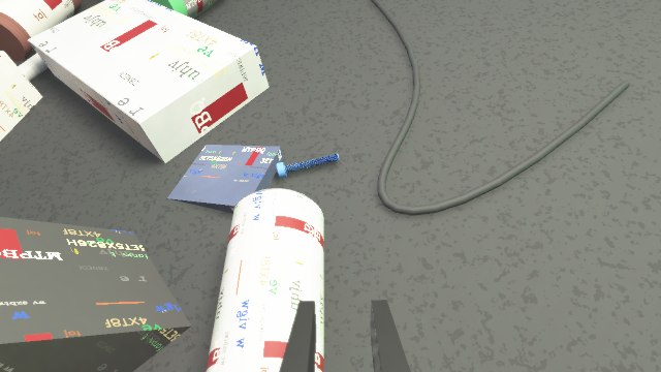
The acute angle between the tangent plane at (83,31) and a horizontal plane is 0°.
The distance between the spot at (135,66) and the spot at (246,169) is 14 cm.
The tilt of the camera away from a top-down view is 41°.
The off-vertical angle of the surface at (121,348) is 0°.
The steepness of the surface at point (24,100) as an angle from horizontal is 90°.
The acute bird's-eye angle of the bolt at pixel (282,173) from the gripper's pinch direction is 11°.
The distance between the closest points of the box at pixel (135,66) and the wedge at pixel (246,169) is 1 cm.
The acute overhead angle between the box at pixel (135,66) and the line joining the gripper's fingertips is 42°.
